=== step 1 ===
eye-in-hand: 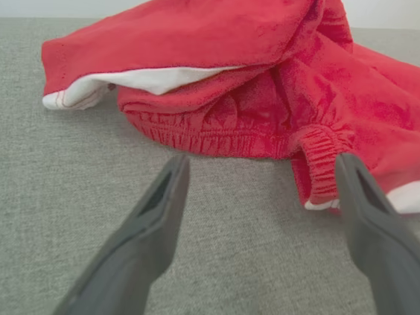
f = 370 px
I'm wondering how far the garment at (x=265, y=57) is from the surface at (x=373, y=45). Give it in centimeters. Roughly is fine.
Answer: 30
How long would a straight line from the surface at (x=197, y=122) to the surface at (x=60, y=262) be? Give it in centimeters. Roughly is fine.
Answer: 9
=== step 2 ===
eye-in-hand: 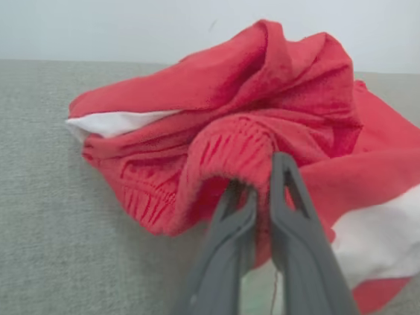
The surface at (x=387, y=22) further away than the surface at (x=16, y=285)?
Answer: yes
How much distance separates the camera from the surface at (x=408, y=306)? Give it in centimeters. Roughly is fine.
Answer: 18
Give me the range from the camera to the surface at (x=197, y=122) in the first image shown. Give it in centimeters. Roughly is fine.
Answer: 20
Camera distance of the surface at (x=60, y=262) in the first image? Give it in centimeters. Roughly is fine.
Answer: 16
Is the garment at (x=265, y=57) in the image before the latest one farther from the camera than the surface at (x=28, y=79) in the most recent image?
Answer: no
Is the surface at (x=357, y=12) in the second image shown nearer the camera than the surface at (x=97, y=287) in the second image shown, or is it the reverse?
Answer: surface at (x=97, y=287) in the second image shown
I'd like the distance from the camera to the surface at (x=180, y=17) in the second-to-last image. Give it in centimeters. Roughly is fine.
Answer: 19
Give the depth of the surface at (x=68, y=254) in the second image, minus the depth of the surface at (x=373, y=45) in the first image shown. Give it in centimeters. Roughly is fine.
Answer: -22
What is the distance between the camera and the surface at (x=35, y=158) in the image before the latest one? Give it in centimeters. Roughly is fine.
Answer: 20
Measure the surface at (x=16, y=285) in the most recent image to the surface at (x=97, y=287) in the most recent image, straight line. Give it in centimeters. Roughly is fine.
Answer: 3
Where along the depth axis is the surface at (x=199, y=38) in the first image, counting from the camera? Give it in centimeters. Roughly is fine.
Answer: 18
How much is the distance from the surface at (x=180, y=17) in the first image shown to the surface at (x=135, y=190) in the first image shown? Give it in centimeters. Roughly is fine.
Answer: 9
